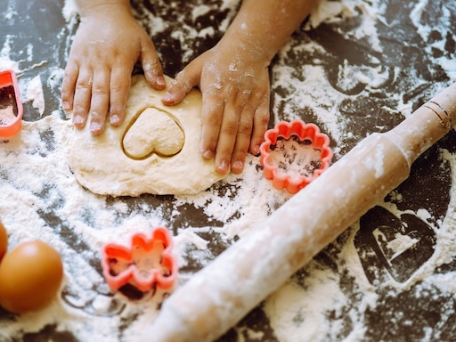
Find the depth of the red flower cookie cutter at (141,262). Use centimetres. Answer in a sentence.
The distance between the camera and the red flower cookie cutter at (141,262) comes out to 57.3 cm.
How far apart are the rolled dough at (146,149) and the heart-shaped cut in dough at (153,135) in real space, point to point, in centimetres? Answer in a sentence.
The distance separating the rolled dough at (146,149) and the heart-shaped cut in dough at (153,135) is roughly 1.2 cm.
The rolled dough at (146,149) — depth, in centimetres? Answer in a sentence.
In camera coordinates, the rolled dough at (146,149) has a depth of 60.1 cm.
How far off is the heart-shaped cut in dough at (153,135) from whoever took this picture, in centimetres? Answer in a sentence.
The distance from the camera to the heart-shaped cut in dough at (153,135) is 60.2 cm.
What's the camera depth reading for point (412,201), in centimetres? Answer in a sentence.
The distance from the camera to point (412,201) is 61.2 cm.
